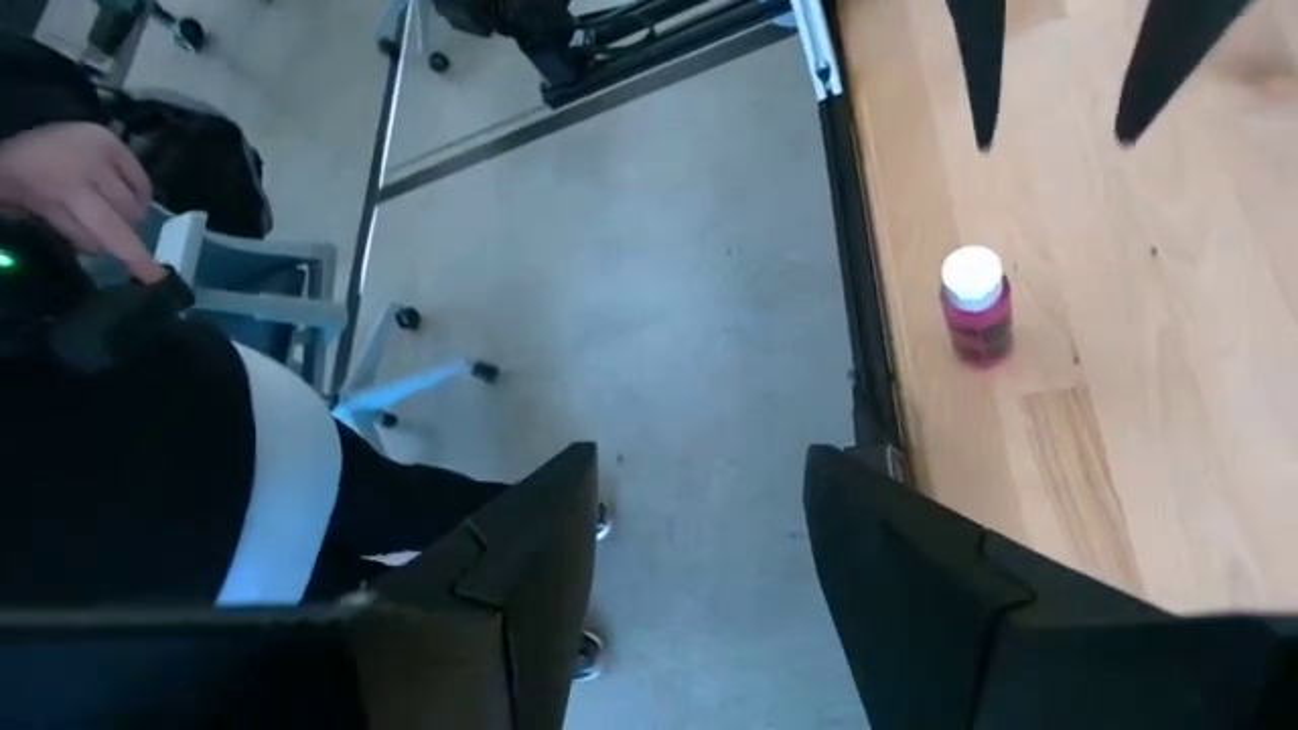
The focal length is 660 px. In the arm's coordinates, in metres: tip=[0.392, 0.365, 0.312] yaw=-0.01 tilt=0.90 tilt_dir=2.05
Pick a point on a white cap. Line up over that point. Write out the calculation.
White cap: pixel (970, 266)
Where the gripper would land: (957, 593)
Offset right in the picture ≈ 0.042 m
Offset up in the picture ≈ 0.144 m
Picture right, in the arm's axes = (cos(yaw), sin(yaw)) = (cos(-0.01), sin(-0.01)) = (1.000, -0.010)
Picture up, in the arm's axes = (-sin(yaw), cos(yaw)) = (0.010, 1.000)
Move = offset right · picture right + offset up · picture up = 0.042 · (1.000, -0.010) + 0.144 · (0.010, 1.000) = (0.043, 0.144) m
Target = tip + move = (0.392, 0.365) + (0.043, 0.144) = (0.435, 0.509) m
Distance to move = √(0.043² + 0.144²) = 0.150 m
Lined up already (within 0.02 m)? 0.150 ≥ 0.02, so no
